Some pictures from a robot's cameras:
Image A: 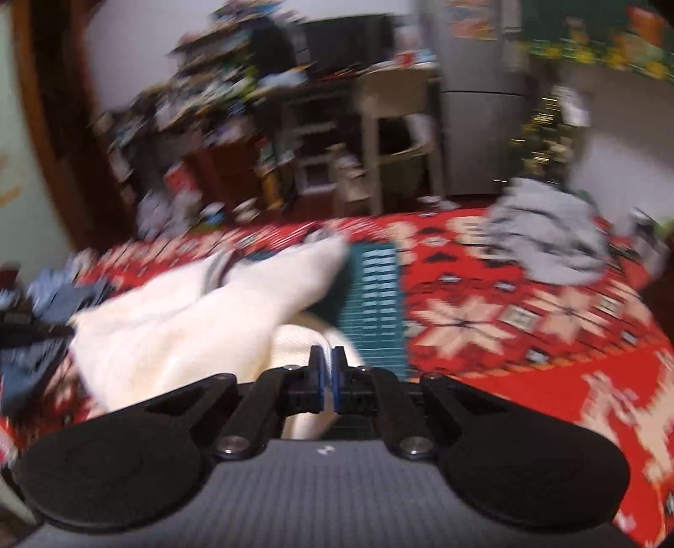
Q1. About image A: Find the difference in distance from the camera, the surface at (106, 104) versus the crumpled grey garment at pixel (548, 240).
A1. 1518 mm, approximately.

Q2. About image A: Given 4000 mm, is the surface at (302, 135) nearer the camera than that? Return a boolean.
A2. True

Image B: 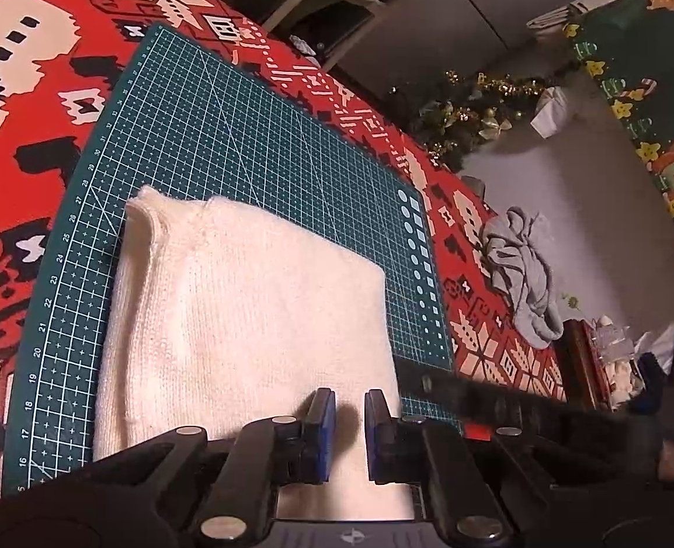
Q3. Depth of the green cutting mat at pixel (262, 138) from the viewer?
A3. About 282 mm from the camera.

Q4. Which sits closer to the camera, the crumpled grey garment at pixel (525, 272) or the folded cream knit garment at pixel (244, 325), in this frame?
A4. The folded cream knit garment is nearer the lens.

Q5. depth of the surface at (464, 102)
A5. Roughly 1523 mm from the viewpoint.

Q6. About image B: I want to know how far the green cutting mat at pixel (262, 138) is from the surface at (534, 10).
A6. That's roughly 1676 mm.

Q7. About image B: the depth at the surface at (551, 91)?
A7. Maybe 1318 mm.

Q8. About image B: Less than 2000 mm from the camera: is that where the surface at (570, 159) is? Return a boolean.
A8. True

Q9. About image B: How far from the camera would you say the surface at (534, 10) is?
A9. About 1371 mm.

